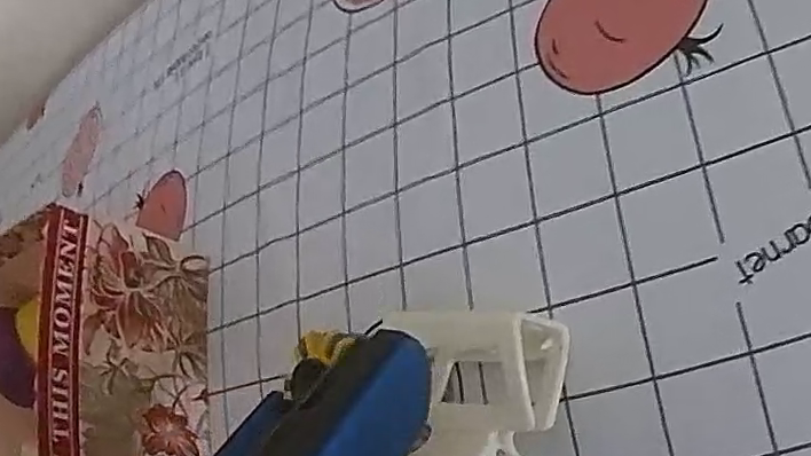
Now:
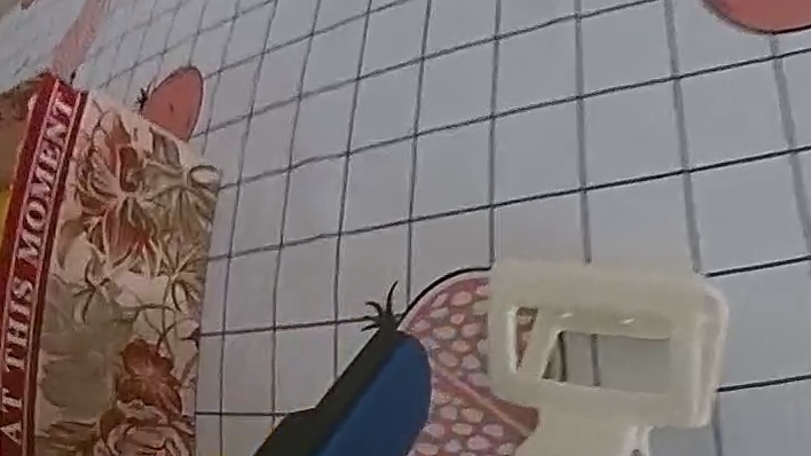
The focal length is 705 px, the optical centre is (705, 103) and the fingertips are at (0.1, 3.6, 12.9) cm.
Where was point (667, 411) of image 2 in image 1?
[516, 420]
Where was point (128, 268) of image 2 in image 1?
[141, 348]
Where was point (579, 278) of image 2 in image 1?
[458, 322]
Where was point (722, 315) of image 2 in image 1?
[563, 340]
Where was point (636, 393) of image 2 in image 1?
[502, 405]
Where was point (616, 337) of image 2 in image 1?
[493, 363]
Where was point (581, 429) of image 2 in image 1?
[458, 438]
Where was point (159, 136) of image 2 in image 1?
[152, 239]
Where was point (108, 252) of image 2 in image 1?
[123, 338]
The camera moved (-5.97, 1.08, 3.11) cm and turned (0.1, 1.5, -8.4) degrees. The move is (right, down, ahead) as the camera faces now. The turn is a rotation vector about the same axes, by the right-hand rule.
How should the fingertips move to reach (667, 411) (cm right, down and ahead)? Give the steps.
Match in image 1: (516, 420)
Lens distortion: too large to triangulate
Depth by eye ≈ 14.9 cm
Right of the camera ≈ -0.9 cm
Down from the camera ≈ 7.0 cm
Offset = (right, down, depth) - fingertips = (-0.9, 7.0, 14.9) - (0.1, 3.6, 12.9) = (-1.0, 3.4, 2.0) cm
Between the fingers? no
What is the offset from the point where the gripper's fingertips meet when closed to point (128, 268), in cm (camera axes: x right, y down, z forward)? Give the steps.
Match in image 1: (141, 348)
Lens distortion: too large to triangulate
Depth by eye ≈ 17.3 cm
Right of the camera ≈ -19.4 cm
Down from the camera ≈ 5.6 cm
Offset = (right, down, depth) - fingertips = (-19.4, 5.6, 17.3) - (0.1, 3.6, 12.9) = (-19.5, 2.0, 4.4) cm
Between the fingers? no
